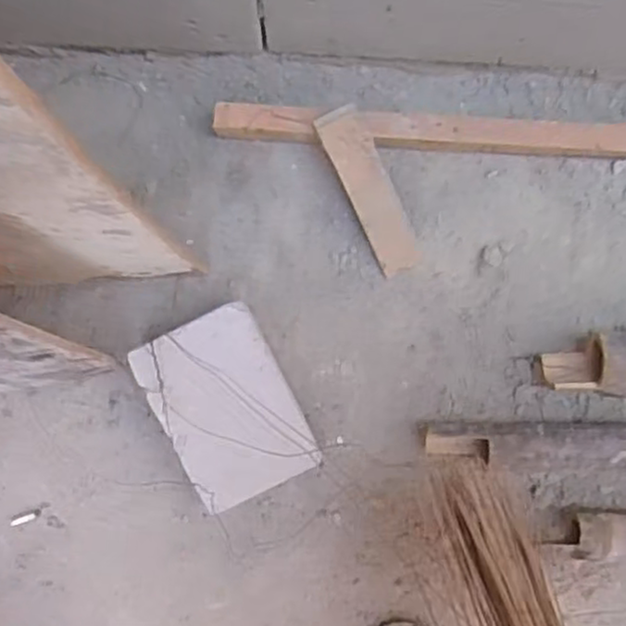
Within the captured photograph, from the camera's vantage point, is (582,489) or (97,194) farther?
(582,489)

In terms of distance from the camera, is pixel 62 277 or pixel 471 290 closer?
pixel 62 277

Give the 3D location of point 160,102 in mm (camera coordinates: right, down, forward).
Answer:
(-176, -243, 843)

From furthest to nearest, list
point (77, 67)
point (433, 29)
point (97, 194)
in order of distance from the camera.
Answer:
point (77, 67) → point (433, 29) → point (97, 194)

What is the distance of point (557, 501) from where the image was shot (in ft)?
2.775

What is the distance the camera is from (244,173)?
2.799 feet

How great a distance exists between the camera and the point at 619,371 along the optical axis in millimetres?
748

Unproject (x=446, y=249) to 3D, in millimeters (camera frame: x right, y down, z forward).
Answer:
(155, -73, 846)

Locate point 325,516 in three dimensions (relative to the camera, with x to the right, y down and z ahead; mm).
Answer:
(14, 235, 836)

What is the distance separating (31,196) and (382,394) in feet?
1.570

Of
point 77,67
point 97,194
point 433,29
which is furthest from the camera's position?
point 77,67

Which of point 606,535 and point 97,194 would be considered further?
point 606,535

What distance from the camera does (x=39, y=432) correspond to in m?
0.830

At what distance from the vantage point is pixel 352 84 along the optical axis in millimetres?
847

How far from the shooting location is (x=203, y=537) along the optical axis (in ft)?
2.710

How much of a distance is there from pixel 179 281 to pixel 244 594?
36.6 centimetres

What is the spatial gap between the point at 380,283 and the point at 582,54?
33.3 centimetres

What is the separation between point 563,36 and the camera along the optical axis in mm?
764

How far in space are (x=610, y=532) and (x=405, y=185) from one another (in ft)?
1.443

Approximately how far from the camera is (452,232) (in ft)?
2.780

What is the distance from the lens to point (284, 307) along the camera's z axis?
0.840 metres

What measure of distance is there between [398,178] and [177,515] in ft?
1.522

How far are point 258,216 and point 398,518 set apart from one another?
1.272 feet
